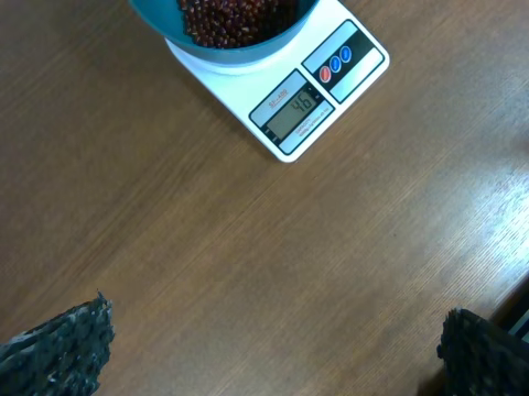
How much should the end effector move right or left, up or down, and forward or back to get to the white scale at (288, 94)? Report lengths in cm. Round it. Right: 1 cm, then up: 1 cm, then forward: 29 cm
